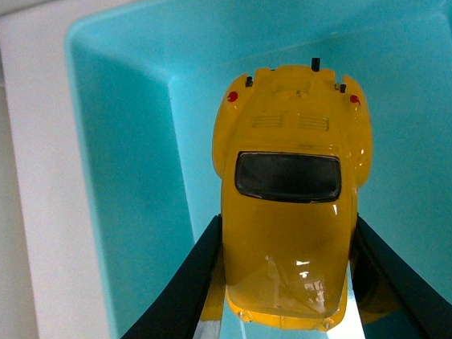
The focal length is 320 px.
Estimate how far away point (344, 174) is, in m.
0.077
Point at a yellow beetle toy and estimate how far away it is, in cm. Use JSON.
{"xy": [288, 197], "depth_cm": 7.7}
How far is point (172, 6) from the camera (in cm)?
16.8
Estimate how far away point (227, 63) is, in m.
0.258
